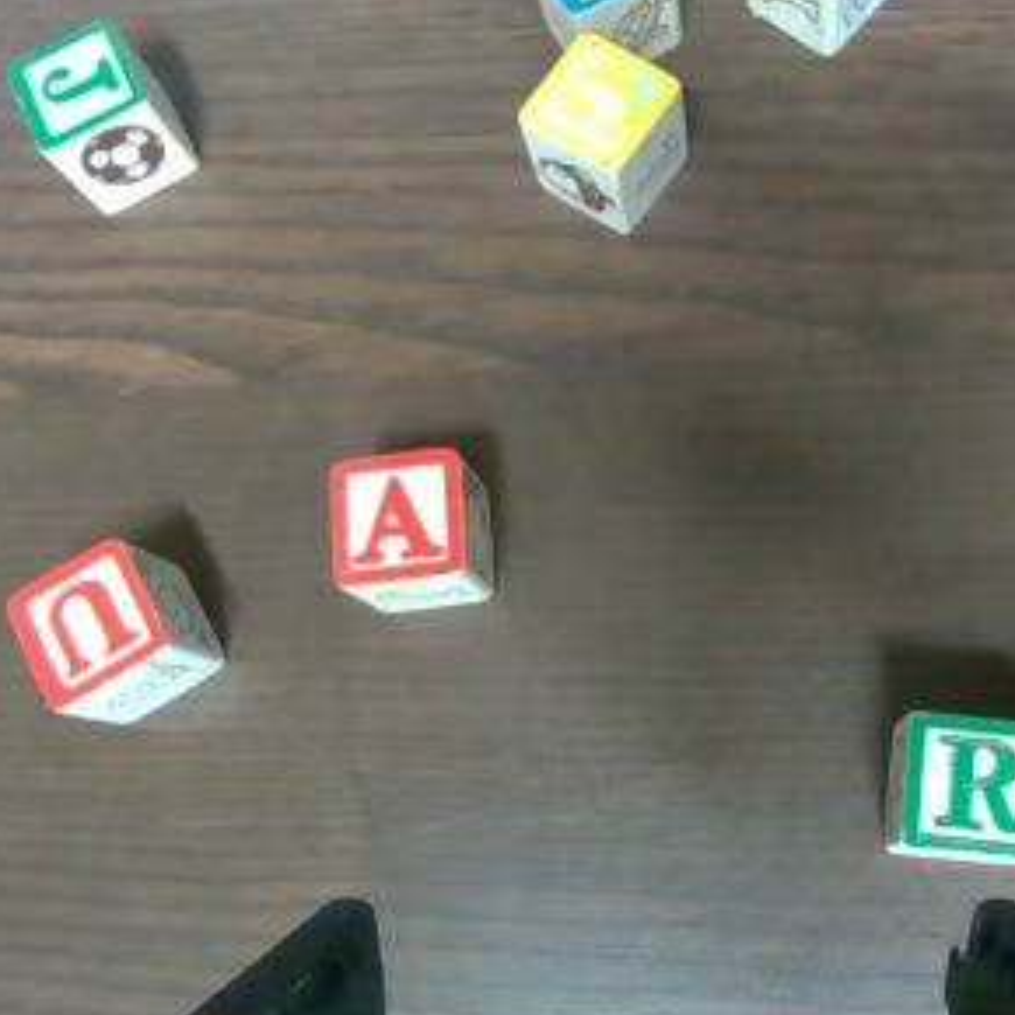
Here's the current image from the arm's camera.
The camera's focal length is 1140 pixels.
Operator: the depth at the yellow cube in metres? Round it.
Robot: Depth: 0.27 m.
Operator: need width of the yellow cube
Answer in metres. Round it.
Robot: Looks like 0.04 m.
